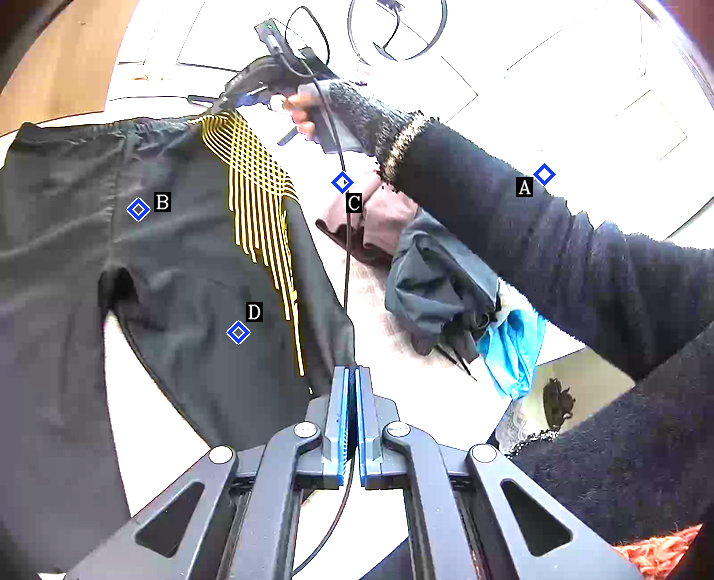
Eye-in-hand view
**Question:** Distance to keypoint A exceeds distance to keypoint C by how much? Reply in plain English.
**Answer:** My estimate is 0.685 m.

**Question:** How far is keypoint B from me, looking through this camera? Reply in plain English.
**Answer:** About 0.202 m from the camera.

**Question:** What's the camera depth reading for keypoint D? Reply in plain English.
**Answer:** Looks like 0.233 m.

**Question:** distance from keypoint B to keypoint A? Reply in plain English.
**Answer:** Looks like 1.690 m.

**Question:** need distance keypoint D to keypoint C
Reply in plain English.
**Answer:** Estimated: 0.326 m.

